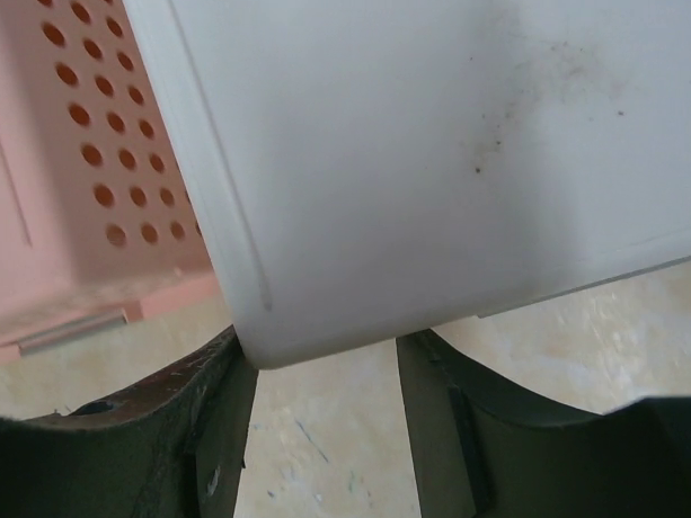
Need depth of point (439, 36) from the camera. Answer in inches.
Point (439, 36) appears at a camera distance of 3.9 inches.

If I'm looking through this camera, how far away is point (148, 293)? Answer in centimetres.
Along the camera's viewing axis, point (148, 293) is 20.9 centimetres out.

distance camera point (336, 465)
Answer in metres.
Looking through the camera, point (336, 465) is about 0.204 metres away.

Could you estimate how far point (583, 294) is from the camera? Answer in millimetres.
Point (583, 294) sits 167 millimetres from the camera.

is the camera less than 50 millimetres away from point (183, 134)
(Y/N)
N

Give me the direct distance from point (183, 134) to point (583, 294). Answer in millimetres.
Measured in 3D, the distance from point (183, 134) to point (583, 294) is 149 millimetres.

